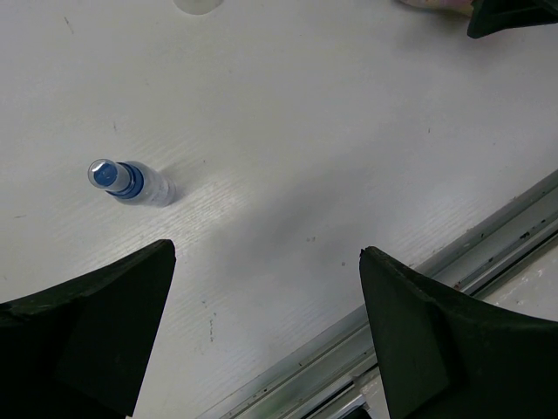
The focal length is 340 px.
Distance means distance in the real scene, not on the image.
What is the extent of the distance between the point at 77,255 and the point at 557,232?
0.488 metres

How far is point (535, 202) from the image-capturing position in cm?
36.3

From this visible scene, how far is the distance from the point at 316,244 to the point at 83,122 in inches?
9.63

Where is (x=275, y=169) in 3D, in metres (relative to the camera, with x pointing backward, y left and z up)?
(-0.329, 0.003, 0.041)

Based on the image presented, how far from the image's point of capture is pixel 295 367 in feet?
1.085

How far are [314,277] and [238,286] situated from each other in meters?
0.073

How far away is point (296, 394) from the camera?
332mm

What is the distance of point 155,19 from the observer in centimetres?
31.9

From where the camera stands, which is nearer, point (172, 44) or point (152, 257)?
point (152, 257)

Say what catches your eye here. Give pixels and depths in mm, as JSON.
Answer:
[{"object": "tiny blue-capped white bottle", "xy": [131, 181], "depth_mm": 213}]

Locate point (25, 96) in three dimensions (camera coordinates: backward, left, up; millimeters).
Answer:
(-305, 228, 105)

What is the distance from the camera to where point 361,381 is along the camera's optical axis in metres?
0.339

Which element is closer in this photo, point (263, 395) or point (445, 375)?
point (445, 375)

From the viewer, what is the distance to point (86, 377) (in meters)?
0.084

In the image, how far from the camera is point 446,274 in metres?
0.354

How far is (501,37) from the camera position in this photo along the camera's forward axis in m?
0.358

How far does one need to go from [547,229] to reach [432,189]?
0.141 meters

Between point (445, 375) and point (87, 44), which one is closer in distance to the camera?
point (445, 375)
